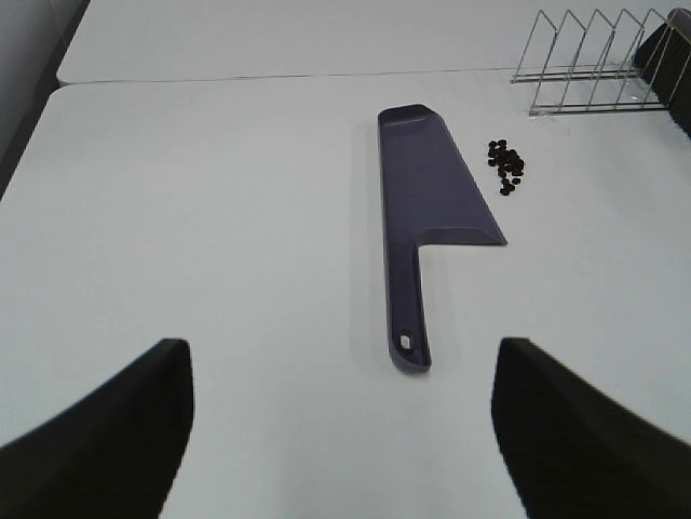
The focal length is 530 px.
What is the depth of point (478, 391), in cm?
38.1
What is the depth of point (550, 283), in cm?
44.6
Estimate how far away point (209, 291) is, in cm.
43.6
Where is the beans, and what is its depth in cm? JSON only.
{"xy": [505, 169], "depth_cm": 53.5}
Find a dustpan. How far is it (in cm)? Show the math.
Pixel: (428, 205)
Endpoints: (383, 240), (503, 235)
Size in the image = sqrt((503 - 383)**2 + (240 - 235)**2) = 120 px
Real size ~ 10.8 cm
Distance = focal length * real size / size in the image = 530 * 10.8 / 120 = 47.7 cm
